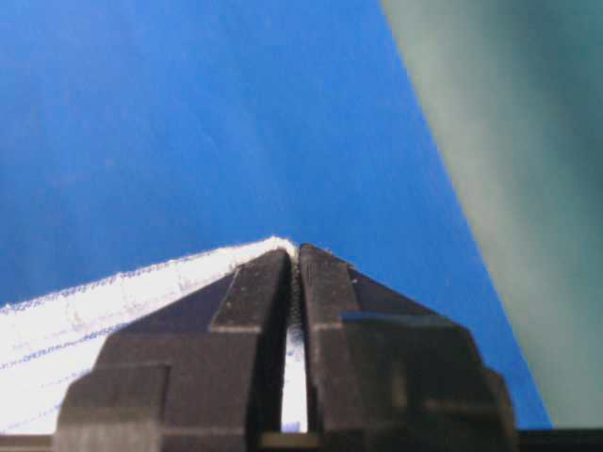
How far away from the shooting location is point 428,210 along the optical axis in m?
0.310

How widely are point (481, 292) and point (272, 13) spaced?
18.5cm

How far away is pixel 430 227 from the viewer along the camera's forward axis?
0.307 metres

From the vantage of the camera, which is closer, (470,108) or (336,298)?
(336,298)

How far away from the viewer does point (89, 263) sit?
0.274 metres

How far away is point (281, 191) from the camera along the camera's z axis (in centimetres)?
30.1

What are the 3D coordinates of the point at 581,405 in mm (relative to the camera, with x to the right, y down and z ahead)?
(134, 81, 289)

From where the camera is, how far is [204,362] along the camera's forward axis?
0.075 meters

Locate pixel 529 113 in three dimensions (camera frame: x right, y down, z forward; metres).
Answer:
(0.128, -0.067, 0.338)

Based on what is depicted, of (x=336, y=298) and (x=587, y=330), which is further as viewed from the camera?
(x=587, y=330)

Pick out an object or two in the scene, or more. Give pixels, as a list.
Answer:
- towel [95, 321]

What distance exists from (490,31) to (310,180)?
0.146 m

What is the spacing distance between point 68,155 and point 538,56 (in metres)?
0.263

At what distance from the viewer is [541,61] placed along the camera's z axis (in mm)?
351

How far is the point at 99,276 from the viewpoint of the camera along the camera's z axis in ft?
0.896

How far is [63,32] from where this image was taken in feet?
1.020

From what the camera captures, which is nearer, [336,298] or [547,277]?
[336,298]

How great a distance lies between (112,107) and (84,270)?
84mm
